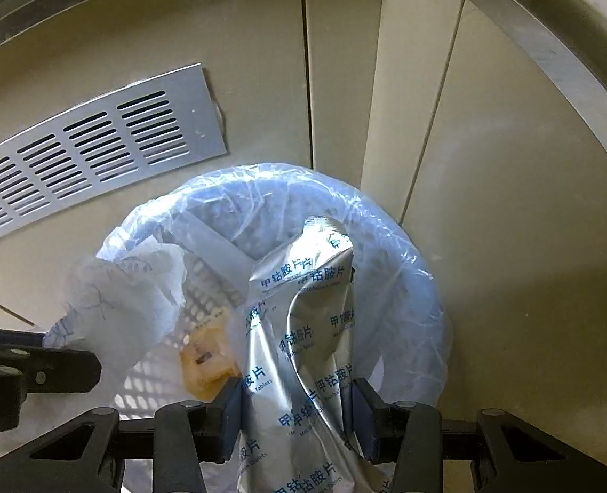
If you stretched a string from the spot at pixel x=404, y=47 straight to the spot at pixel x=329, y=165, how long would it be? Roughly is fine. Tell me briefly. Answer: Straight line: 133 millimetres.
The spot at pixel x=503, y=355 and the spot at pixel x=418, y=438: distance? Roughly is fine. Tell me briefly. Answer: Looks like 116 millimetres.
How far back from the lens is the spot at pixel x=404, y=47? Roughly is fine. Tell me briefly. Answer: I'd say 187 millimetres.
